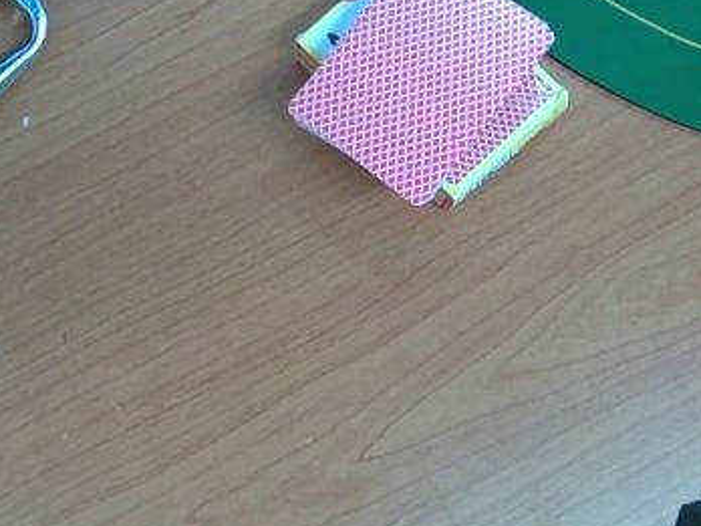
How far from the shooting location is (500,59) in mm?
305

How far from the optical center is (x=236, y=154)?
325 mm

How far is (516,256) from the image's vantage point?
0.326 m

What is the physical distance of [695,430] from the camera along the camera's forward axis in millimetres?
319

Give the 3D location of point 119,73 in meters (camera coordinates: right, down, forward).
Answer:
(-0.098, -0.080, 0.327)

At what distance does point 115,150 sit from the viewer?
321mm

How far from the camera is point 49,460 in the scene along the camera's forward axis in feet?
0.977

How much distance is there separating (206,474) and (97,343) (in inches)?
2.64

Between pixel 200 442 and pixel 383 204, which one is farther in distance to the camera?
pixel 383 204

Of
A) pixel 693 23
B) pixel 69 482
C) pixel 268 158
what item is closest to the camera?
pixel 69 482

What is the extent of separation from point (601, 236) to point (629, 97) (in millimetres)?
61

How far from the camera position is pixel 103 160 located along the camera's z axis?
32.0 centimetres

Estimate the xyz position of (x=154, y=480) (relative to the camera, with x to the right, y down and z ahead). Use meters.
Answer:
(-0.076, 0.084, 0.300)

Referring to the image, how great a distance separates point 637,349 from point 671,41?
13.4 cm

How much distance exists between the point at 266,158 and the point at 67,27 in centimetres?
10.4

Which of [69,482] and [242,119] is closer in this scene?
[69,482]

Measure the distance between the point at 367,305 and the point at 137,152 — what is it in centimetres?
11.4

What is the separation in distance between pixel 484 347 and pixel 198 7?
187mm

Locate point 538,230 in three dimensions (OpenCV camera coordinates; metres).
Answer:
(0.077, -0.013, 0.328)

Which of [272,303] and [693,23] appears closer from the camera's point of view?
[272,303]

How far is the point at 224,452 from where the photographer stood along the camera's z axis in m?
0.304

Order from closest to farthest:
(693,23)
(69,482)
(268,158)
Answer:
(69,482) < (268,158) < (693,23)

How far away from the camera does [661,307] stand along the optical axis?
0.326 m
